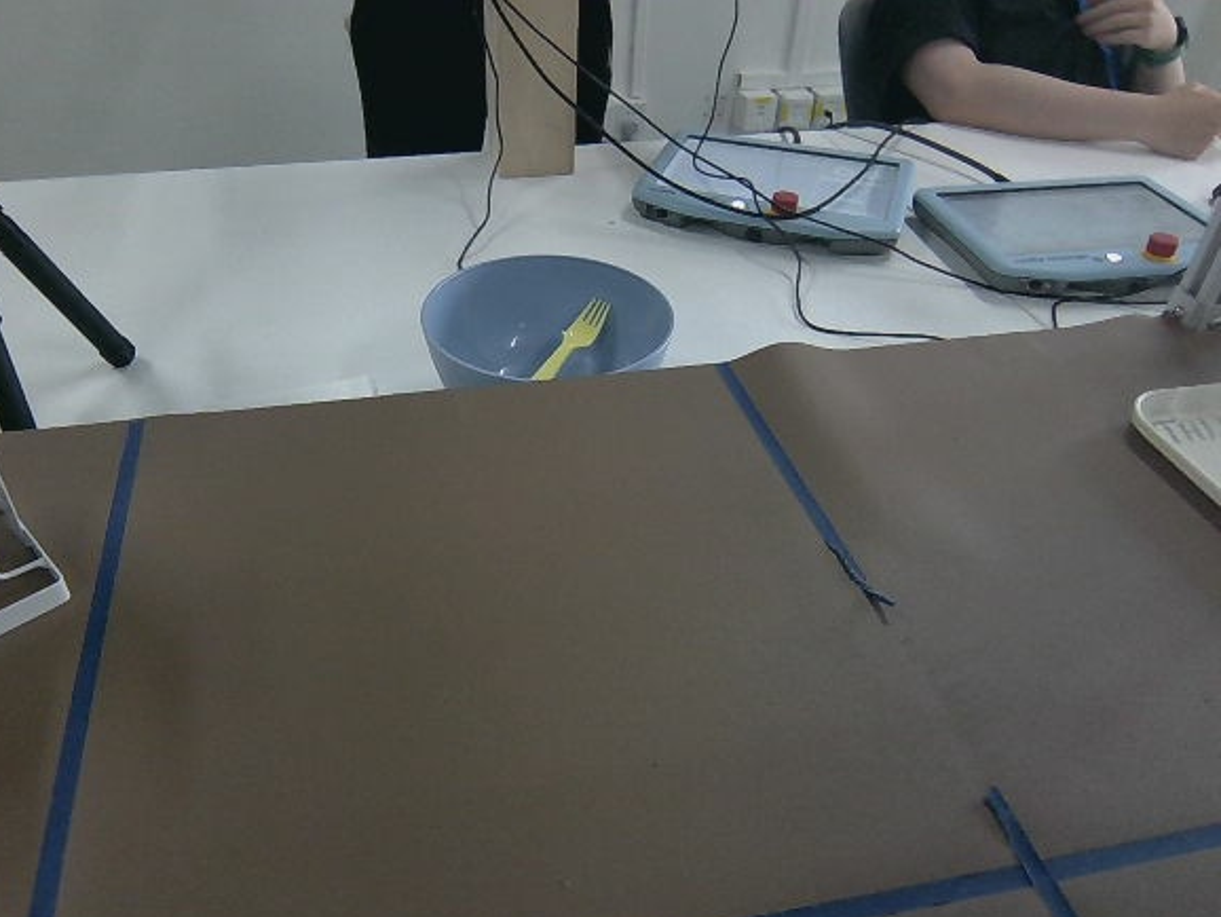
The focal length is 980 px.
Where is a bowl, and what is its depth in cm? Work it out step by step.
Pixel: (495, 315)
Edge pixels: (423, 328), (669, 306)
Span in pixels = √((669 − 423)² + (328 − 306)²) = 247 px
Actual span ≈ 19.5 cm
Depth = focal length × actual span / span in pixels = 980 × 19.5 / 247 = 77.4 cm
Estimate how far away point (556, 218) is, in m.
1.104
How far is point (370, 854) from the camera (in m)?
0.410
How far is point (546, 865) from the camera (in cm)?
40.7
